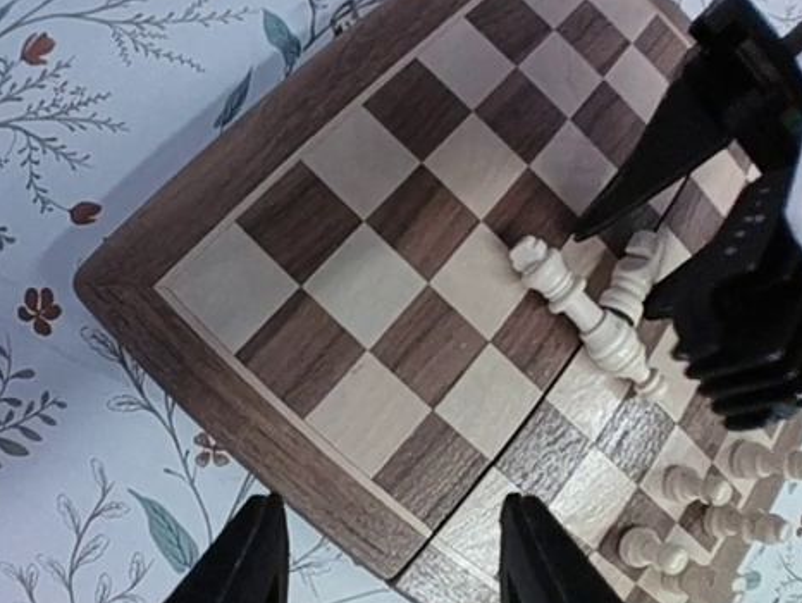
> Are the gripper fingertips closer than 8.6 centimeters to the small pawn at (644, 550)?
no
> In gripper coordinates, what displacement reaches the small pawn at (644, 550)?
9.3 centimeters to the right, then 10.1 centimeters down, then 5.1 centimeters forward
